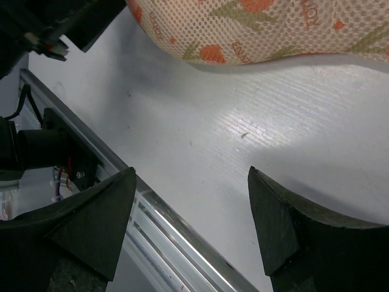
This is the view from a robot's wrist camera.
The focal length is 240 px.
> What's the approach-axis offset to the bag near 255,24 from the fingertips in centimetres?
The bag near 255,24 is 7.3 centimetres ahead.
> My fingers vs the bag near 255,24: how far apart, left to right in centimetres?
I'd say 4.0 centimetres right.
